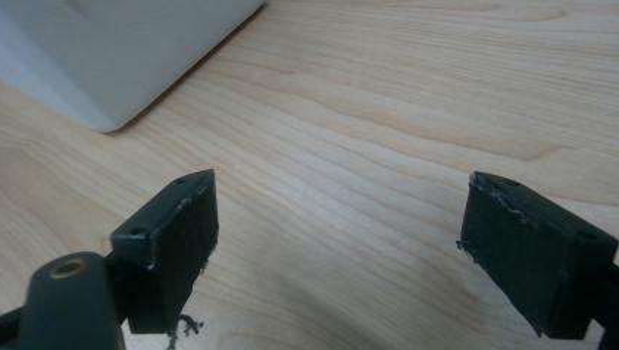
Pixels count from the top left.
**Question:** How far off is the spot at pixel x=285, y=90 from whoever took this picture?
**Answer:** 18.0 cm

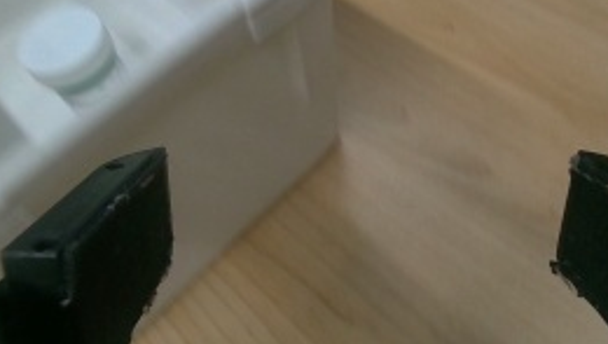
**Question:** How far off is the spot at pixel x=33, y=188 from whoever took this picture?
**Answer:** 12.3 cm

